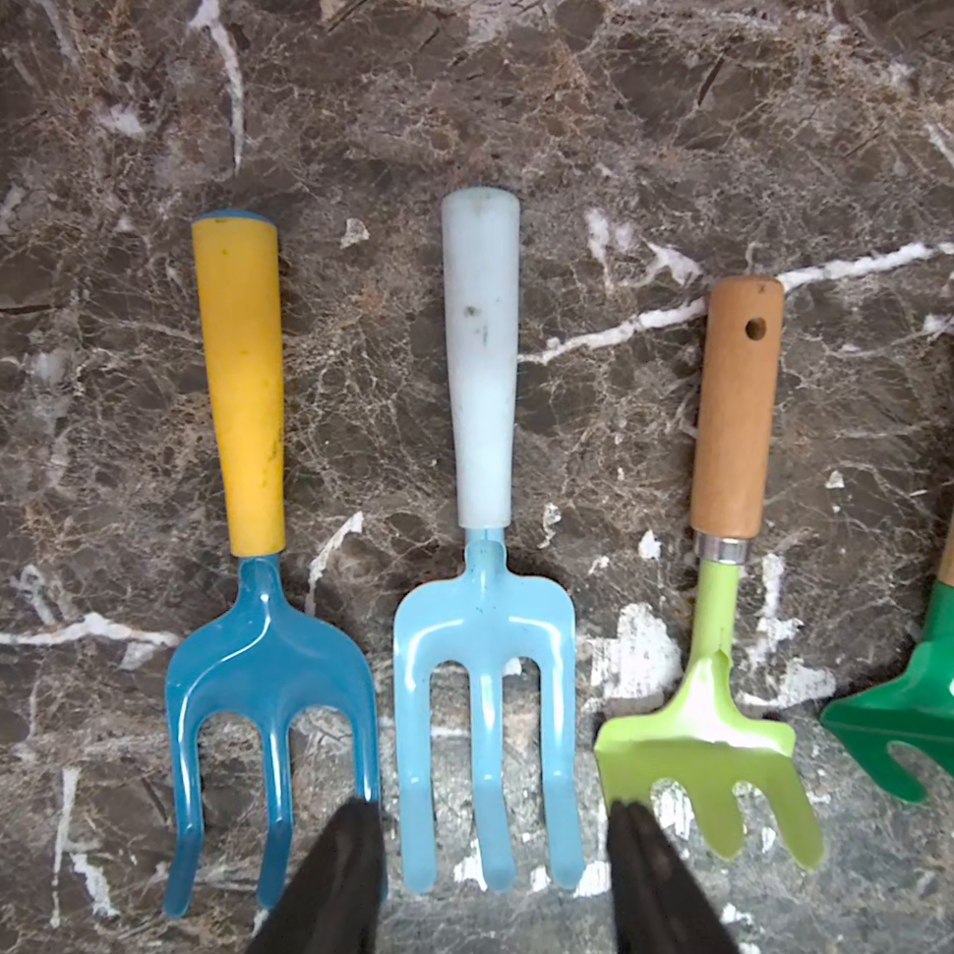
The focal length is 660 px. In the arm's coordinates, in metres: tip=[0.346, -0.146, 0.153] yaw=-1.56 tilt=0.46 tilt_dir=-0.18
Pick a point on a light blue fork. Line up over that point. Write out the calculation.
Light blue fork: at (484, 620)
Where the gripper would land: (457, 614)
Error right in the picture ~ 0.010 m
Error up in the picture ~ -0.002 m
Picture right, in the arm's axes = (cos(yaw), sin(yaw)) = (cos(-1.56), sin(-1.56)) = (0.011, -1.000)
Picture up, in the arm's axes = (-sin(yaw), cos(yaw)) = (1.000, 0.011)
Move = error right * picture right + error up * picture up = 0.010 * (0.011, -1.000) + (-0.002) * (1.000, 0.011) = (-0.002, -0.010) m
Goal = tip + move = (0.346, -0.146) + (-0.002, -0.010) = (0.344, -0.156) m
Distance to move = sqrt((-0.002)**2 + (-0.010)**2) = 0.010 m
Lined up already (within 0.02 m)? 0.010 < 0.02, so yes
